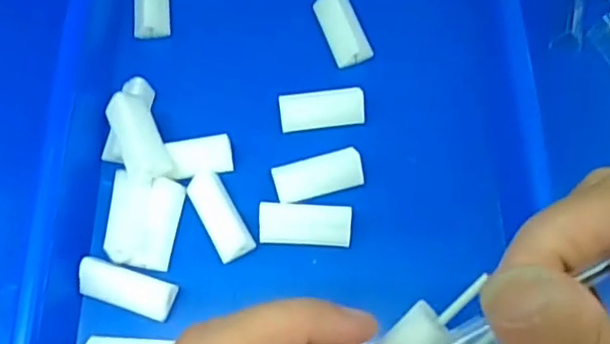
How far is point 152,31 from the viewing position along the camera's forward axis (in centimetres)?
34.4

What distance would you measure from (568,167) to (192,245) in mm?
219

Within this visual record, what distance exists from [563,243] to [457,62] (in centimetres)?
20.3

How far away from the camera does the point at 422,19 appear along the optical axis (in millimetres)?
338

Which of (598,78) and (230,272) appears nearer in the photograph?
(230,272)

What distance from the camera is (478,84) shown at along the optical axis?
0.32 m

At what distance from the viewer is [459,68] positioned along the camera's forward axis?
0.32 metres

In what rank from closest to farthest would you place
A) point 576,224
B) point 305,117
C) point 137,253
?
point 576,224 → point 137,253 → point 305,117

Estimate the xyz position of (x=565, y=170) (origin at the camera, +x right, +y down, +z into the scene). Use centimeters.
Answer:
(15.2, -0.1, 34.3)

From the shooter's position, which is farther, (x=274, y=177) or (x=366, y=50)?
(x=366, y=50)

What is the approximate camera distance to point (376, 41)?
0.34 metres

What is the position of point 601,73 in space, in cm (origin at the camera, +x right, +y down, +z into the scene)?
(17.3, -5.7, 34.2)

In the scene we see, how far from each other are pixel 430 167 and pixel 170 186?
135mm

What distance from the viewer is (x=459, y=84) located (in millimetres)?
321

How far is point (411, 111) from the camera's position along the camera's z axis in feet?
1.06

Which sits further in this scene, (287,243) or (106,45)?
(106,45)

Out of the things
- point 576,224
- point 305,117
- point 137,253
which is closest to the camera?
point 576,224

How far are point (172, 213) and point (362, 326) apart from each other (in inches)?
6.57

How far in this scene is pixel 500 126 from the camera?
0.990 ft

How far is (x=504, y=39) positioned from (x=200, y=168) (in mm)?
177

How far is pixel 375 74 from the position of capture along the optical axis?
13.25 inches

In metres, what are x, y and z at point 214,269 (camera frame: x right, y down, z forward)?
(-0.045, 0.048, 0.293)
